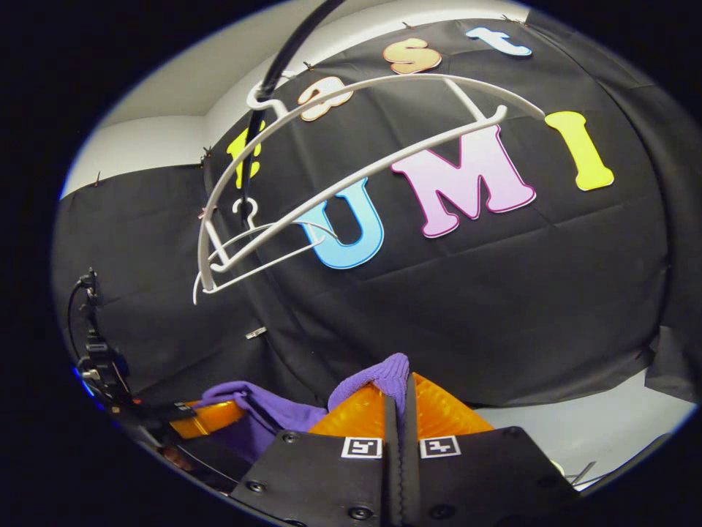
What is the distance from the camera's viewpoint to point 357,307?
79.8 cm

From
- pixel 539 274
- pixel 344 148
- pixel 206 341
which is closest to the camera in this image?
pixel 539 274

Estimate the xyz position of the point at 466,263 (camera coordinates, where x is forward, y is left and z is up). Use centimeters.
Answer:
(58.5, -31.4, 0.0)

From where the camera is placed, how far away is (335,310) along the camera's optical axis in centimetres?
85.1

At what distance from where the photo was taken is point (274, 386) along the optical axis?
0.987 m

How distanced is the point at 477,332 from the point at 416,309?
21.5cm

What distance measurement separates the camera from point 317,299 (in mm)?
878

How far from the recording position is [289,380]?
3.419 feet

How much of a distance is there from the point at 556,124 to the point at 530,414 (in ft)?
4.217

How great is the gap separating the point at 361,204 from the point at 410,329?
47.9 centimetres

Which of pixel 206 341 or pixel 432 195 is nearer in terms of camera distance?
pixel 432 195

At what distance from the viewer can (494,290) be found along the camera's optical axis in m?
0.563

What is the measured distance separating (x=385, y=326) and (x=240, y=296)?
2.478 feet

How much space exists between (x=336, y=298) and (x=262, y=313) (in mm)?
480

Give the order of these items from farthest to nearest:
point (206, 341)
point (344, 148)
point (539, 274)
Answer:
1. point (206, 341)
2. point (344, 148)
3. point (539, 274)

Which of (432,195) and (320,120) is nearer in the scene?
(432,195)

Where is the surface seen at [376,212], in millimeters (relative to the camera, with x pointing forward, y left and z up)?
(677, -71, 171)

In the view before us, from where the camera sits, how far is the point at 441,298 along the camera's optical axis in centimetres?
64.8

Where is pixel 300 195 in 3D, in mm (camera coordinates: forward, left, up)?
(807, 192, 274)

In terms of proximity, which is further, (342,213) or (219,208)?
(219,208)

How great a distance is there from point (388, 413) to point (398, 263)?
24.24 inches

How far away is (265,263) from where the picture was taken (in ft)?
3.194

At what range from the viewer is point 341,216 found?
74.0 cm
